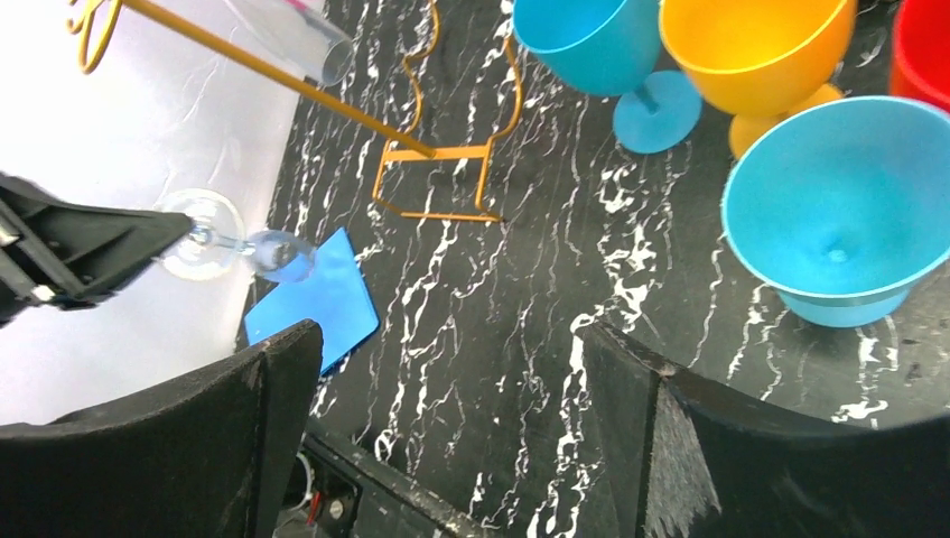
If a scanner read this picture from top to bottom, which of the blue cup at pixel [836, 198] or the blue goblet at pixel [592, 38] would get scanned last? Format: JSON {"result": "the blue cup"}
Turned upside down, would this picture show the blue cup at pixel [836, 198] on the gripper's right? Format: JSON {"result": "no"}
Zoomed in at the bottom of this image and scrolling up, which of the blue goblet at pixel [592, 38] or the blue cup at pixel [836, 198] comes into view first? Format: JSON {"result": "the blue cup"}
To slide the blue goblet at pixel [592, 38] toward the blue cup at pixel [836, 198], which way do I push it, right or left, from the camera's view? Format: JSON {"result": "right"}
